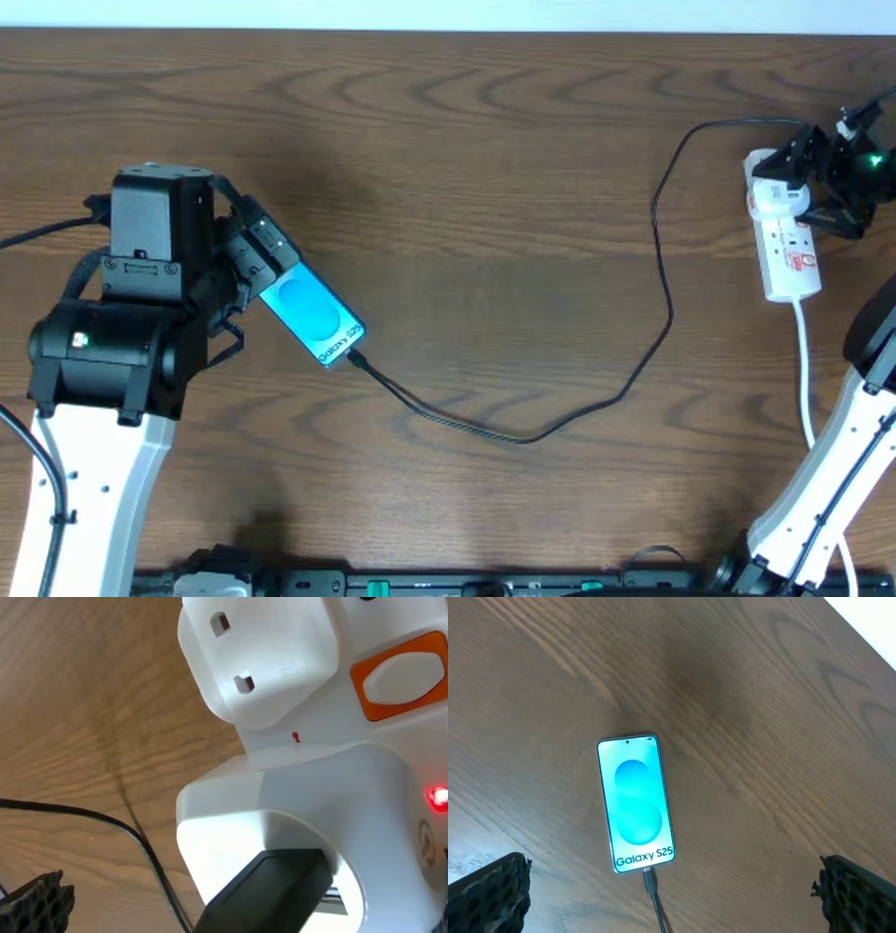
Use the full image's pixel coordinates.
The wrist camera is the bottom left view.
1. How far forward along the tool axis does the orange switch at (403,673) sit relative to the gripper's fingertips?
1.3 centimetres
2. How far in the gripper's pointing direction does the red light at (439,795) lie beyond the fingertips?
0.6 centimetres
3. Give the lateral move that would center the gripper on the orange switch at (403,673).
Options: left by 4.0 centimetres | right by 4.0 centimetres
right by 4.0 centimetres
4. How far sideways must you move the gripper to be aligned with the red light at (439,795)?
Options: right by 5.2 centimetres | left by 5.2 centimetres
right by 5.2 centimetres
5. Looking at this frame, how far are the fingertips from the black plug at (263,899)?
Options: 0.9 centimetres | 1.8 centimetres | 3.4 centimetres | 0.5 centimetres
3.4 centimetres
